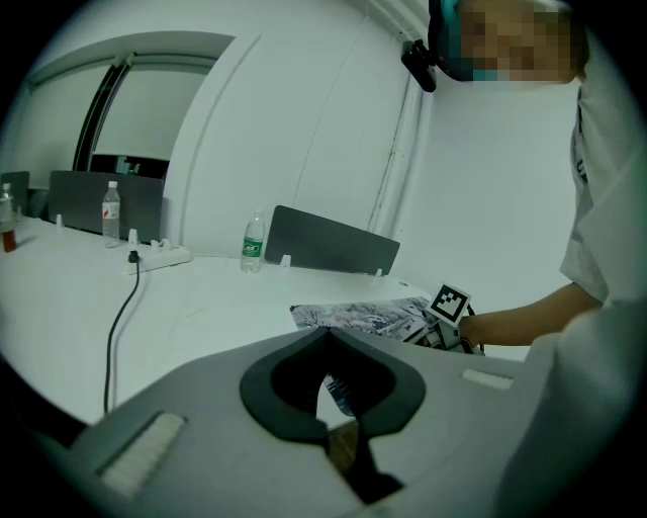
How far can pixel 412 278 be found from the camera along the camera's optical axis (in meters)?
1.01

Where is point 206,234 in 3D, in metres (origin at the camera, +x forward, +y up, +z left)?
(0.559, 0.089, 0.519)

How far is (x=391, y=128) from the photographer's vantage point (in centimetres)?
79.1

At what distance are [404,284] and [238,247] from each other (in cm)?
102.4

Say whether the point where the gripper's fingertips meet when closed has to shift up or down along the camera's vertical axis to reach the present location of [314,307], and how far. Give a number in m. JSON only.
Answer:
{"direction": "down", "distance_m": 0.102}

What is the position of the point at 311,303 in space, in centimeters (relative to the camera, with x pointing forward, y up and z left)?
(45.1, -14.8, 4.4)

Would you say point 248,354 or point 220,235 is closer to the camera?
point 248,354

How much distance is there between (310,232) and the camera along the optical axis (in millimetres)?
655

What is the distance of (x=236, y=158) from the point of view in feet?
1.70

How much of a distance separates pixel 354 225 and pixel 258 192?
56.3 cm

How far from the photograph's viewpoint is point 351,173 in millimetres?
782

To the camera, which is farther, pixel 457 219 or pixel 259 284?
pixel 457 219

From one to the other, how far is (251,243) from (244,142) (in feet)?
1.47

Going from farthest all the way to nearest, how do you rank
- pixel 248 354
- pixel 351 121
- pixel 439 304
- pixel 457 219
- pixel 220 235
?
pixel 457 219 → pixel 351 121 → pixel 220 235 → pixel 439 304 → pixel 248 354

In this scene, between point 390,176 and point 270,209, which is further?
point 390,176

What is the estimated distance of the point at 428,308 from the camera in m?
0.23

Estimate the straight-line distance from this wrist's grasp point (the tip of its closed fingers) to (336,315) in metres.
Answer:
0.34

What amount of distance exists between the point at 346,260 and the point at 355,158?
57.4 cm

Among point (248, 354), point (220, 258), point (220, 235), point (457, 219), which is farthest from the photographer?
point (457, 219)

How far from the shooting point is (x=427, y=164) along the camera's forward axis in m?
0.93

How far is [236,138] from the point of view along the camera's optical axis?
48.5 cm

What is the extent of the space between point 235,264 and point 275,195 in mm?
349

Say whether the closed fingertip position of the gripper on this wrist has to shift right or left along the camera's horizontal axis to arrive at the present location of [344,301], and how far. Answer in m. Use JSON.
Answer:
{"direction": "right", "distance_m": 0.055}

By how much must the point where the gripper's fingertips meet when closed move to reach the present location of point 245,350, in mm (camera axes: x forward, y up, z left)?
(-43, 3, 51)

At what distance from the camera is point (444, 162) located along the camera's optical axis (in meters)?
0.83

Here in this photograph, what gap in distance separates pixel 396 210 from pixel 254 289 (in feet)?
3.33

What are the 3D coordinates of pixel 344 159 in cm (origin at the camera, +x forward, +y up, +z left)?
(73.4, 51.0, -9.6)
